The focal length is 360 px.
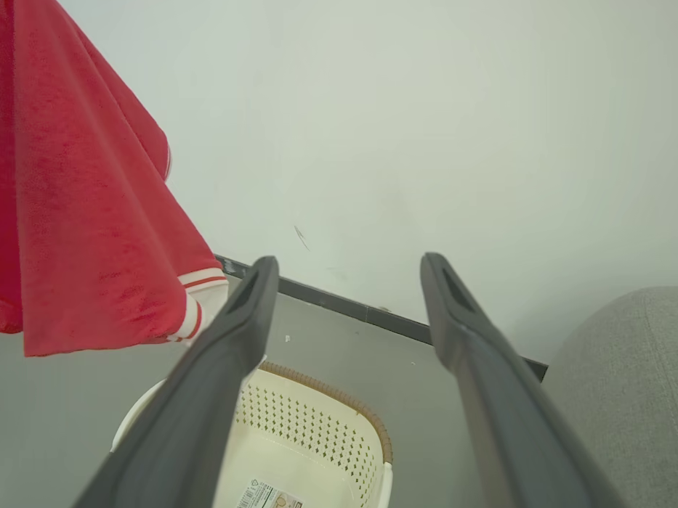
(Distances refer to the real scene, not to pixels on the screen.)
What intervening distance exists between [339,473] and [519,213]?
1.454 feet

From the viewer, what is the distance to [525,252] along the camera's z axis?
1.741 ft

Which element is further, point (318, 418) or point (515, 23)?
point (318, 418)

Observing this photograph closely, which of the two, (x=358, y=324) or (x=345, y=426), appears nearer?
(x=345, y=426)

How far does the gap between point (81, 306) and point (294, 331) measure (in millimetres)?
559

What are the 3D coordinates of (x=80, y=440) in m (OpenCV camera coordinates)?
(-0.412, 0.298, 0.551)

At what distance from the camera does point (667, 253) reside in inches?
17.64

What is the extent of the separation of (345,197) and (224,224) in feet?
1.039

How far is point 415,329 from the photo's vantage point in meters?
0.705

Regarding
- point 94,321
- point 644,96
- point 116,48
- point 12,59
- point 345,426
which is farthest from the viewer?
point 116,48

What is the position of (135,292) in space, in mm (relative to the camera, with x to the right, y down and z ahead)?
(-118, 22, 206)

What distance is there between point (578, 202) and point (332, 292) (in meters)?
0.457

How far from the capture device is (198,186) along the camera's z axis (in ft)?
2.480

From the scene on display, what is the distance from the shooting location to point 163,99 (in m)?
0.668

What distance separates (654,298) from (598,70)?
247mm

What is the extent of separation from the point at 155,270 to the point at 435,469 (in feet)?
1.690

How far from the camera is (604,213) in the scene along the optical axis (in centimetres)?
45.7

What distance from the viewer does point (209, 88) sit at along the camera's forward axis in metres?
0.610

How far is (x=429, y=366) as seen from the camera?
67.7 cm

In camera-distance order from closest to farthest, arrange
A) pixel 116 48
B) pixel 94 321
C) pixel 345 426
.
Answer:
pixel 94 321, pixel 345 426, pixel 116 48

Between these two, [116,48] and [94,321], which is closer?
[94,321]

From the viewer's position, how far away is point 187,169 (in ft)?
2.435

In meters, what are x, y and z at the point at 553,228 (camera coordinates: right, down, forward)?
(0.291, -0.035, 0.494)
